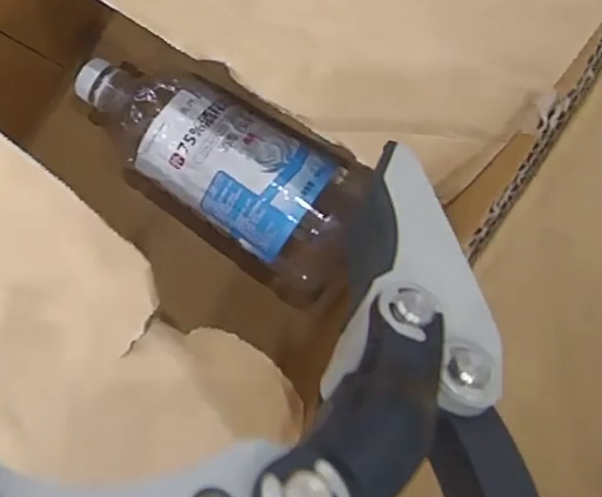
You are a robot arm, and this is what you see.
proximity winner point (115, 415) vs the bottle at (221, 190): Point (115, 415)
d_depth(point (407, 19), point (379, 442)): 5.0 in
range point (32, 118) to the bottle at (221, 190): 6.1 in
